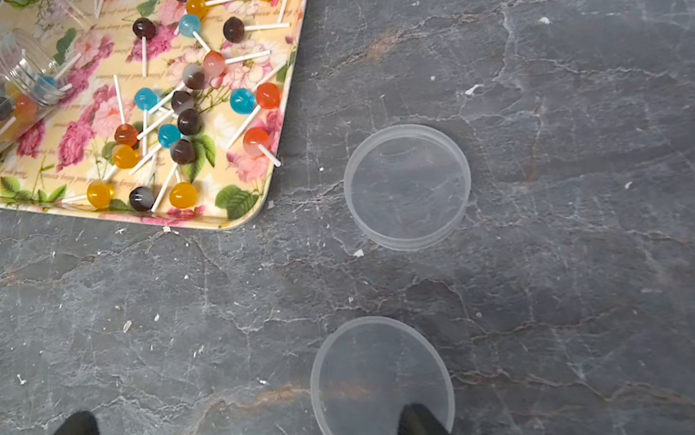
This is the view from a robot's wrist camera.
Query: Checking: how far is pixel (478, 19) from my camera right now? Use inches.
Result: 9.7 inches
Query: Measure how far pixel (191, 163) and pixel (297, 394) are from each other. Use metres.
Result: 0.133 metres
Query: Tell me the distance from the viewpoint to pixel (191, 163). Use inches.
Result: 9.6 inches
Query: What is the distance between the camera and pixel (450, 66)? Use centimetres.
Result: 24.0 centimetres
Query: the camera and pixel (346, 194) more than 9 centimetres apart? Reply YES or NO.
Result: YES
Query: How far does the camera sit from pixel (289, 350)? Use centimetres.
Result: 20.4 centimetres
